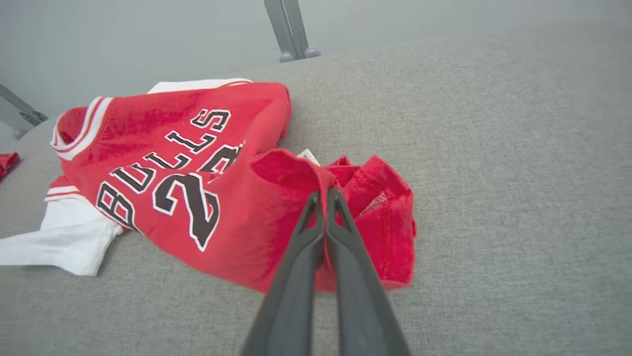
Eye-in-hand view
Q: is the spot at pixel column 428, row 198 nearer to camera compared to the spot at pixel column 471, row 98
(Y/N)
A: Y
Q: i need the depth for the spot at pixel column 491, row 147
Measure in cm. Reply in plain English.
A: The z-distance from the camera to the spot at pixel column 491, row 147 is 20.3 cm.
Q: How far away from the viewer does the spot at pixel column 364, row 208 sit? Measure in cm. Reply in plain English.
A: The spot at pixel column 364, row 208 appears at a camera distance of 14.6 cm.
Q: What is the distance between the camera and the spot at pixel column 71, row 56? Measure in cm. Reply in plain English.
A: Measured from the camera, the spot at pixel column 71, row 56 is 66.3 cm away.
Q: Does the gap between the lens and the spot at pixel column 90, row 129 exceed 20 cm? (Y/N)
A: Y
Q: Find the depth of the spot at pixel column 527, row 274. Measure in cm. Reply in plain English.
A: The z-distance from the camera to the spot at pixel column 527, row 274 is 15.0 cm.
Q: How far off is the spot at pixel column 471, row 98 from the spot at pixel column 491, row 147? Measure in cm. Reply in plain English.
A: The direct distance between the spot at pixel column 491, row 147 and the spot at pixel column 471, row 98 works out to 6.4 cm.
